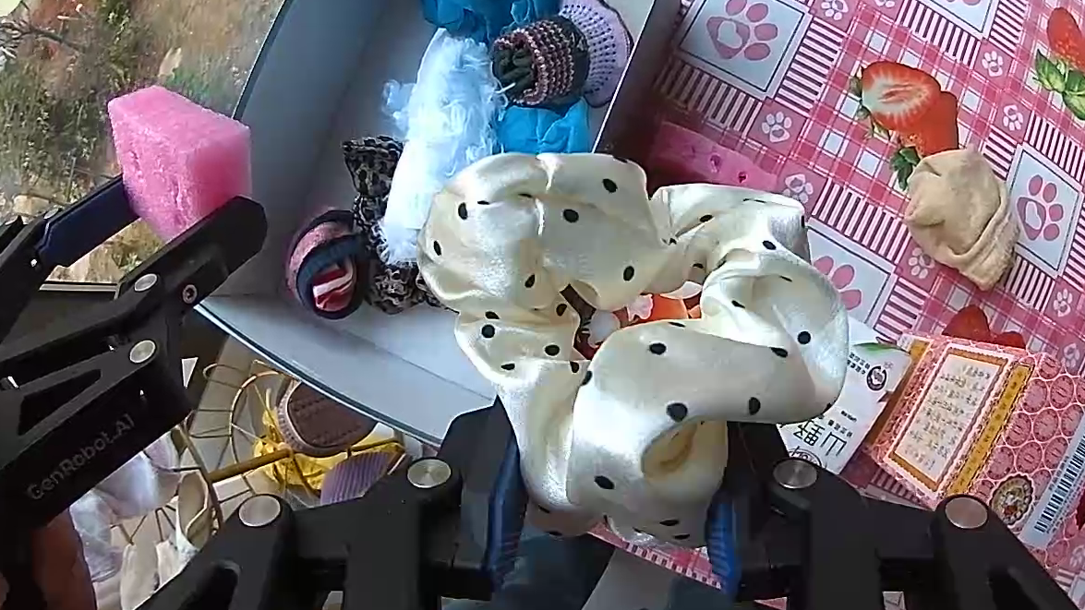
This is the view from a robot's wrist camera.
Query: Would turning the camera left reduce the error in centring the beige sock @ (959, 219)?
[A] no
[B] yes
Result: [A] no
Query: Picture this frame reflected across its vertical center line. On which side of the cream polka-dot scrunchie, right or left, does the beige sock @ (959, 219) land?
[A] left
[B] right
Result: [A] left
